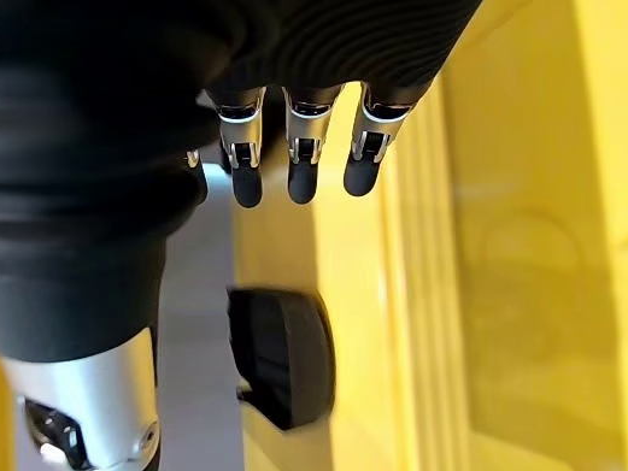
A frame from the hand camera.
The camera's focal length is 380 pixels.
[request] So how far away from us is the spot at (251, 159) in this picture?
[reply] Estimated at 167 mm.
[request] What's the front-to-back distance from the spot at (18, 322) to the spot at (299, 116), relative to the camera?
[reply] I'd say 95 mm.
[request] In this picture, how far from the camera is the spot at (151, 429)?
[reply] Looks like 80 mm.
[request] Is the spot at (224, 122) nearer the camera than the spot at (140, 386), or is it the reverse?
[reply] That would be the spot at (140, 386).
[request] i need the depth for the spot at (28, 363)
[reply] About 61 mm.
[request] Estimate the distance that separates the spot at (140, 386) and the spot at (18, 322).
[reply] Just about 27 mm.
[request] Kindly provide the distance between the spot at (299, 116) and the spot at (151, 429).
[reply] ~118 mm
